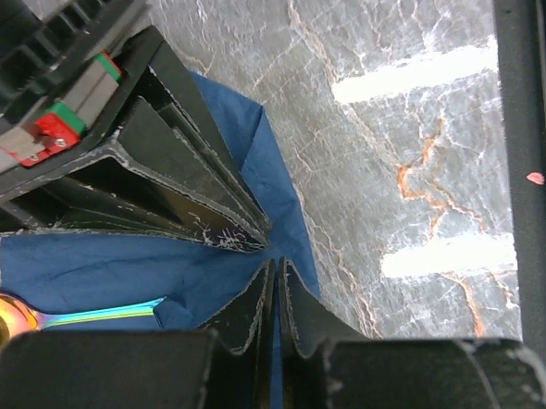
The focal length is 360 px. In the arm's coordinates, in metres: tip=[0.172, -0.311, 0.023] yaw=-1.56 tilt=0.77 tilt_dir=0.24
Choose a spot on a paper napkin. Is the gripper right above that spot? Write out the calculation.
Paper napkin: pixel (117, 268)
Where the gripper would land: (282, 261)
Offset right in the image ~ -0.081 m
Offset up in the image ~ -0.006 m
Image right, in the arm's axes = (cos(yaw), sin(yaw)) = (cos(-1.56), sin(-1.56)) = (0.011, -1.000)
Image up, in the arm's axes = (-sin(yaw), cos(yaw)) = (1.000, 0.011)
Move = offset right * image right + offset up * image up = -0.081 * (0.011, -1.000) + (-0.006) * (1.000, 0.011) = (-0.007, 0.081) m
New position = tip + move = (0.172, -0.311) + (-0.007, 0.081) = (0.165, -0.230) m
Distance to move = sqrt((-0.007)**2 + 0.081**2) = 0.081 m
Lined up (within 0.02 m)? 0.081 >= 0.02, so no
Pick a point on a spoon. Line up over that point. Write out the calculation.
Spoon: pixel (2, 326)
Where the gripper would land: (282, 261)
Offset right in the image ~ -0.135 m
Offset up in the image ~ -0.033 m
Image right, in the arm's axes = (cos(yaw), sin(yaw)) = (cos(-1.56), sin(-1.56)) = (0.011, -1.000)
Image up, in the arm's axes = (-sin(yaw), cos(yaw)) = (1.000, 0.011)
Move = offset right * image right + offset up * image up = -0.135 * (0.011, -1.000) + (-0.033) * (1.000, 0.011) = (-0.034, 0.135) m
New position = tip + move = (0.172, -0.311) + (-0.034, 0.135) = (0.138, -0.176) m
Distance to move = sqrt((-0.034)**2 + 0.135**2) = 0.139 m
Lined up already (within 0.02 m)? 0.139 >= 0.02, so no
